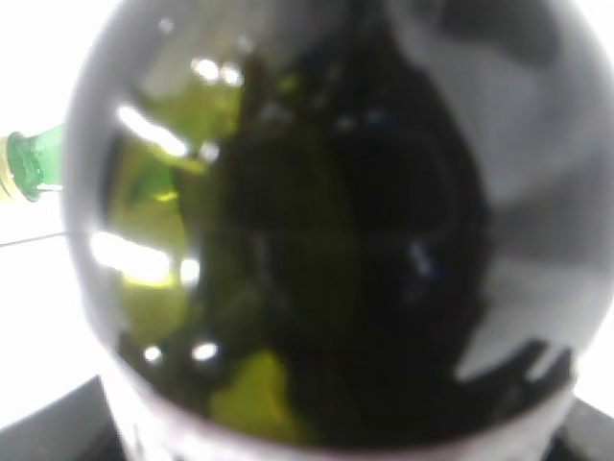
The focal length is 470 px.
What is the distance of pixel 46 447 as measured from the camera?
63 millimetres

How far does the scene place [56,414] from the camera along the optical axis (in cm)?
7.3

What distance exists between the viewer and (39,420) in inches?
2.77

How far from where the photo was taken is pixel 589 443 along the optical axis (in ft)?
0.214
